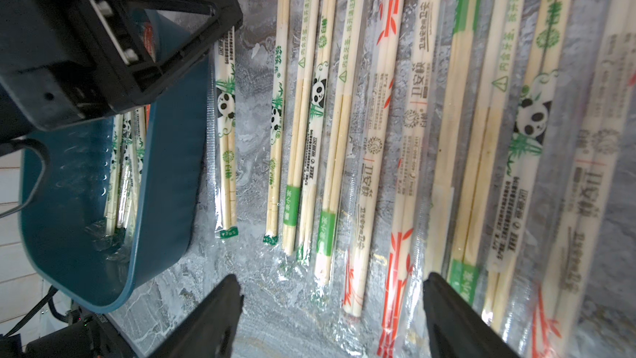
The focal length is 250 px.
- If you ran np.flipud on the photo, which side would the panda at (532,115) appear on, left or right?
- Right
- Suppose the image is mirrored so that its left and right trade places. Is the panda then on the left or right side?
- Left
